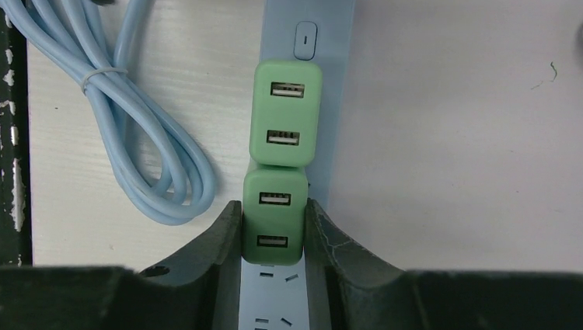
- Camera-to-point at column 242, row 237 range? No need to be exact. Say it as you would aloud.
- One hundred twenty-five millimetres.
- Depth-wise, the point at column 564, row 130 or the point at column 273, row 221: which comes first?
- The point at column 273, row 221.
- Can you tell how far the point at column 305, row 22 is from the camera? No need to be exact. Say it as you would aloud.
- One hundred sixty-three millimetres.
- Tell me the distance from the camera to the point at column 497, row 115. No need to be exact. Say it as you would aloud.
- Two hundred three millimetres.
